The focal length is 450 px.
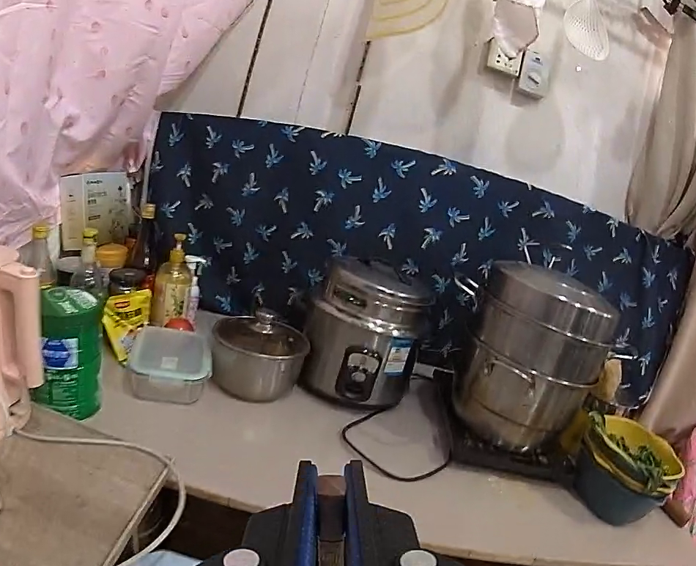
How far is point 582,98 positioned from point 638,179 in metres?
0.28

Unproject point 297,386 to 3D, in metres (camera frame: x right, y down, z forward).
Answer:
(-0.105, 0.212, 0.905)

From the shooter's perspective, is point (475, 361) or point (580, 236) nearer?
point (475, 361)

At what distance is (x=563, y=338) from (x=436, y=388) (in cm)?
42.6

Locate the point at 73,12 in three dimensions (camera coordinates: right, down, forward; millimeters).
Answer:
(-480, -521, 600)

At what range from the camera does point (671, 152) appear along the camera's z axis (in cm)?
97.1

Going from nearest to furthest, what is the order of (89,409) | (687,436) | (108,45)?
1. (89,409)
2. (108,45)
3. (687,436)

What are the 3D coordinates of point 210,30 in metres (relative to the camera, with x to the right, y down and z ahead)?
(-0.323, -0.635, 0.951)

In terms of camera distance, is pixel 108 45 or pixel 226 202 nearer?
pixel 108 45

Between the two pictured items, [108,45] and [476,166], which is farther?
[476,166]

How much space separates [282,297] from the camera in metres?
1.14

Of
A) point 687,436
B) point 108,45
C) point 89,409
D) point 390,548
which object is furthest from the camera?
point 687,436

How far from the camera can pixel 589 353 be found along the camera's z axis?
71.5 centimetres

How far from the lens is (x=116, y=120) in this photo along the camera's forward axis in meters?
0.84

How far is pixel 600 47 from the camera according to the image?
84.3cm

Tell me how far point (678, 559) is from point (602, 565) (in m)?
0.23

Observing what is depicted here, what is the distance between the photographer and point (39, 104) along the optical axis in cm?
59.4

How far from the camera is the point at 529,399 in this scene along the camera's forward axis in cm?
72.7

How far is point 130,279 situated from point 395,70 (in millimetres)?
810

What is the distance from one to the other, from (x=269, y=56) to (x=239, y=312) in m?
0.69

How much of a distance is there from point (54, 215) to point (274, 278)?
1.832ft

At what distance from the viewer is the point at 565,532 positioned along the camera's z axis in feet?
2.06

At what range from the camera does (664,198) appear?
1.00 meters
